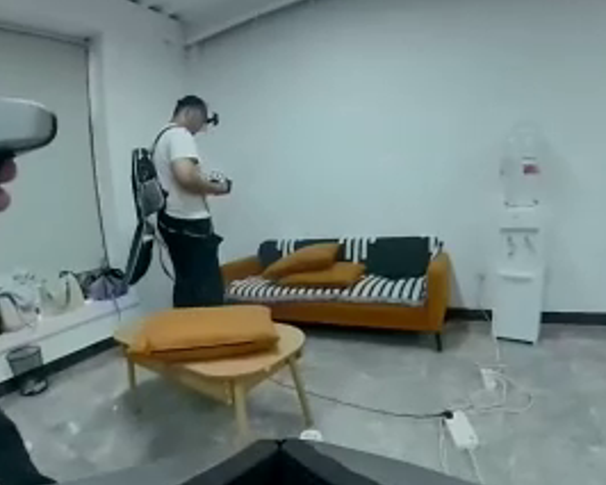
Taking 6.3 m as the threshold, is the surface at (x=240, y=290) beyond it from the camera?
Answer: no
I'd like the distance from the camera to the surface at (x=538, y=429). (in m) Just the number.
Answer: 1.253
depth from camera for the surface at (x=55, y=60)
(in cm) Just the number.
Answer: 237.6
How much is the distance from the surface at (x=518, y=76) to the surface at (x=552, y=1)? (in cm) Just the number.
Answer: 65.5
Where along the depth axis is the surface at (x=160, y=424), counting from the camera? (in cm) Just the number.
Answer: 154.7
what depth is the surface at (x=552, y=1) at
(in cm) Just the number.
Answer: 200.6
